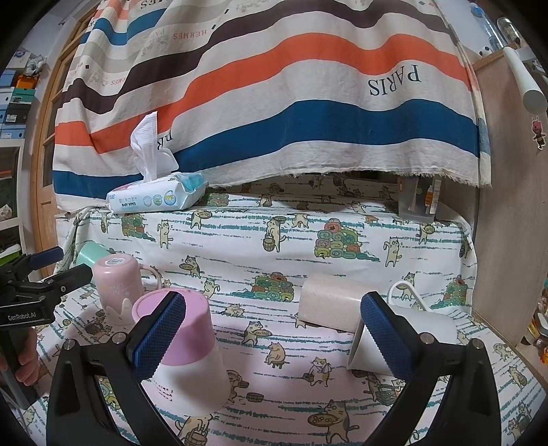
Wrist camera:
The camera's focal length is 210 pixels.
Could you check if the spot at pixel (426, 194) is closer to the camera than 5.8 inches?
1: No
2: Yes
1: No
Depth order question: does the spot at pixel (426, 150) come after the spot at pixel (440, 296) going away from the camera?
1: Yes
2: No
2: No
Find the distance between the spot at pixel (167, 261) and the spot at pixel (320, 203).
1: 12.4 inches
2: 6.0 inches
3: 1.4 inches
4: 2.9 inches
1: 12.4 inches
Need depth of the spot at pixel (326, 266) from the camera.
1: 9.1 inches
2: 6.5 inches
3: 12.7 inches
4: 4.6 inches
3: 12.7 inches
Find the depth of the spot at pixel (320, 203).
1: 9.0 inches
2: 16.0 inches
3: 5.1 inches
2: 16.0 inches
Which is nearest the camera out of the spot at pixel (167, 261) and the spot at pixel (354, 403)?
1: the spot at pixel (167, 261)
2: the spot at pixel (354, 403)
2: the spot at pixel (354, 403)
